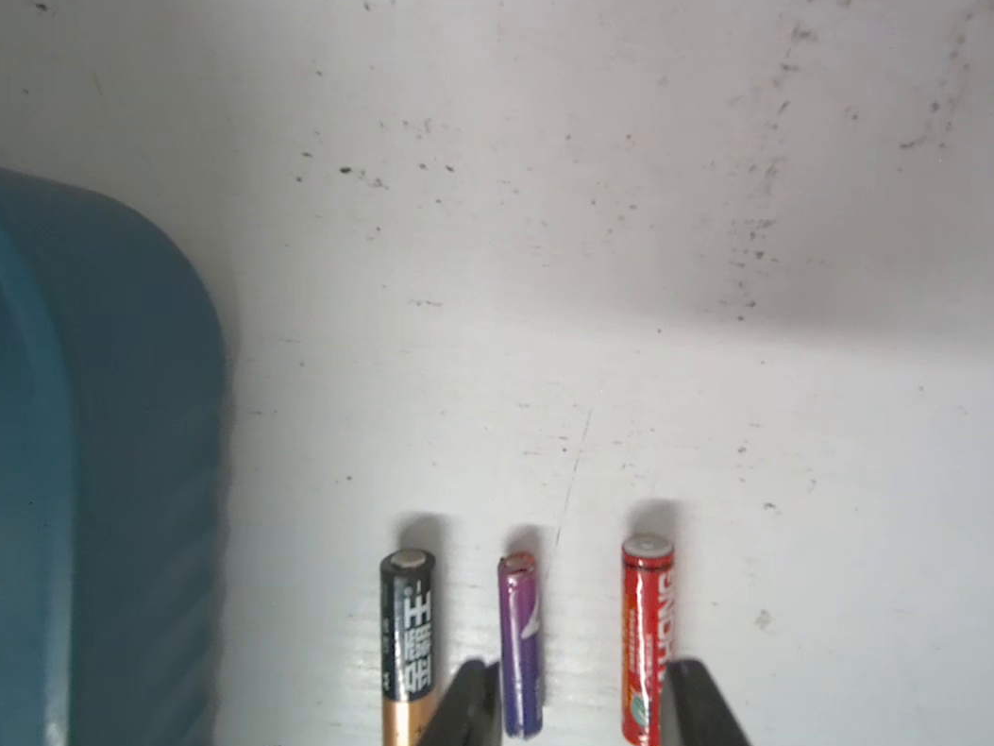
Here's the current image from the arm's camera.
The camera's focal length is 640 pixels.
1. The black-and-orange battery located at (x=410, y=697): lateral and vertical shift needed to align the TCP? (Unit: meters) Round it.
Left 0.04 m; down 0.06 m
2. What's the forward offset of the red battery located at (x=649, y=610) from the fingertips along the tool axis? (Unit: meters) Round it.
0.05 m
3. Whether the purple battery located at (x=517, y=575) is to the gripper's right.
No
4. left shift needed to align gripper with the red battery located at (x=649, y=610)?
No
5. From the tips of the fingers, how far forward along the approach axis is the black-and-orange battery located at (x=410, y=697)? (Unit: meters) Round it.
0.04 m
6. How far should the end effector advance along its axis to be level with the purple battery located at (x=517, y=575)? (Unit: meters) Round it.
0.06 m
